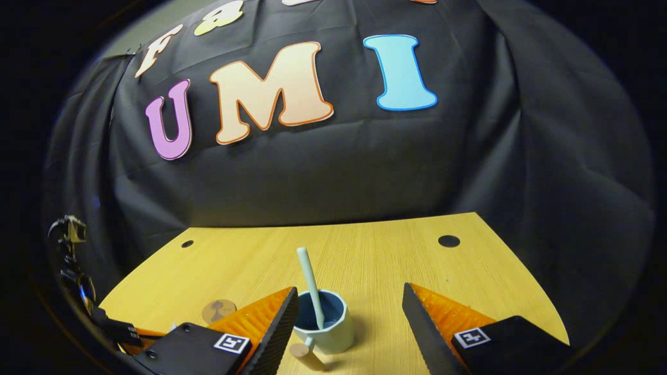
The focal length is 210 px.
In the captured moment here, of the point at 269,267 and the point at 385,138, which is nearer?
the point at 269,267

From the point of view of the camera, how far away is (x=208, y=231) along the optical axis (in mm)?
668

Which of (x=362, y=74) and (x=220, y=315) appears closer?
(x=220, y=315)

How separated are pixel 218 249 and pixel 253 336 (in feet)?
1.907

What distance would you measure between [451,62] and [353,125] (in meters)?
0.393

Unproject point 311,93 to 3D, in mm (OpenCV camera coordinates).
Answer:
(-62, -290, 508)

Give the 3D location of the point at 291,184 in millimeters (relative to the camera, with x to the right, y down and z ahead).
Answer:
(-120, -9, 592)

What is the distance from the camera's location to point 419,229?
0.501 m

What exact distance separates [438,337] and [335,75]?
61.2cm

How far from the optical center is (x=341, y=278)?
14.78 inches

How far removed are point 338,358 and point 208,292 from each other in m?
0.337

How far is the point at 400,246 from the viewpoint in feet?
1.460

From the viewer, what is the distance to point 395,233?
19.84 inches

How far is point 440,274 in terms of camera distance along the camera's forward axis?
1.067 ft

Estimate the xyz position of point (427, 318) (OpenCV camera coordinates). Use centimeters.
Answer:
(5.0, 8.0, 8.2)

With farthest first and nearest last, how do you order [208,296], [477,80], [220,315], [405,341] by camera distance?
[477,80] > [208,296] > [220,315] > [405,341]

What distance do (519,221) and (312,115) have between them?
0.828m

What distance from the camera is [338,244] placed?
503mm

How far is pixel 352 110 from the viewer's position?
511 millimetres

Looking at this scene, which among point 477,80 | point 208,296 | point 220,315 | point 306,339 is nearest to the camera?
point 306,339

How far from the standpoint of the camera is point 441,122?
0.492 m

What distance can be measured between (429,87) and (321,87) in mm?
294
